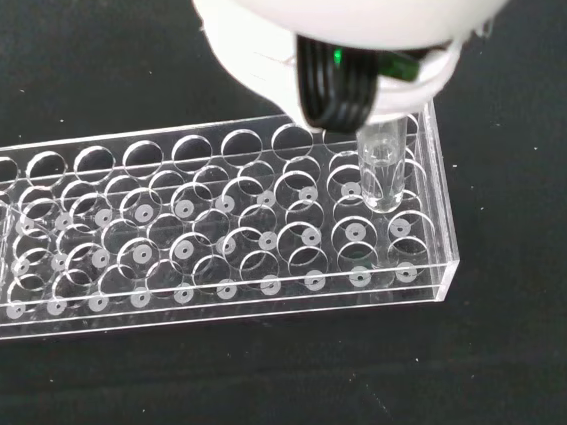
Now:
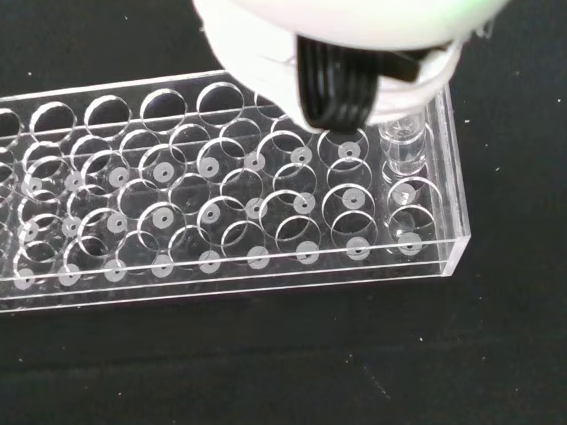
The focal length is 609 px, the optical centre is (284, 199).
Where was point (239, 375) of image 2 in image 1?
[253, 392]
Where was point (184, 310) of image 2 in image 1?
[202, 333]
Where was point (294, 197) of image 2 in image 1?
[304, 229]
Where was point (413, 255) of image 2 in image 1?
[409, 282]
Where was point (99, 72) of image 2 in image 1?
[126, 119]
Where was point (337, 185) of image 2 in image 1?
[343, 218]
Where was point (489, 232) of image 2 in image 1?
[476, 263]
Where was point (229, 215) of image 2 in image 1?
[243, 247]
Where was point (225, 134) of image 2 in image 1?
[243, 174]
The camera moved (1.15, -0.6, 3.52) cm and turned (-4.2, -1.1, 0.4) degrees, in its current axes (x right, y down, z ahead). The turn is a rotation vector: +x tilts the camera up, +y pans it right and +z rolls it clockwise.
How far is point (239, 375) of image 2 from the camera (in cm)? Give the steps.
In image 1: (253, 392)
Lens distortion: small
Corrected for the turn = (253, 392) rotated by (4.2, 1.1, -0.4) degrees = (266, 344)
Shift in y = 344 − 375 = -31 px
Pixels from centre = 344 − 199 = 145 px
Depth = (focal length × move down − pixels from centre × move ahead) ÷ shift = (609 × (-0.6) − 145 × 3.52) ÷ (-31) = (-365.4 − 510.4) ÷ (-31) = -875.8 ÷ (-31) = 28.3 cm
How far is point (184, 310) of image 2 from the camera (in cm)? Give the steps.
In image 1: (202, 333)
Lens distortion: small
Corrected for the turn = (202, 333) rotated by (4.2, 1.1, -0.4) degrees = (216, 287)
Shift in x = 216 − 184 = 32 px
Pixels from centre = 216 − 284 = -68 px
Depth = (focal length × move right − pixels from centre × move ahead) ÷ shift = (609 × 1.15 − (-68) × 3.52) ÷ 32 = (700.35 − (-239.36)) ÷ 32 = 939.71 ÷ 32 = 29.4 cm
